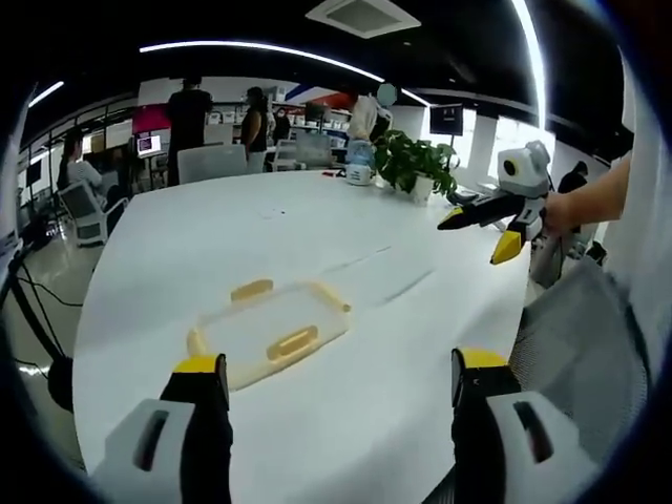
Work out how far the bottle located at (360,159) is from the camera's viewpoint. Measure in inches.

around 36.9 in

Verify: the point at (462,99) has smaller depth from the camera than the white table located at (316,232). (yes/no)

no

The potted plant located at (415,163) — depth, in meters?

around 0.758 m

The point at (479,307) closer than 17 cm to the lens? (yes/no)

no

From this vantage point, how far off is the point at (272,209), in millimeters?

around 592 mm

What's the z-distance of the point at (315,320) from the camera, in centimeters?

around 26.8 cm

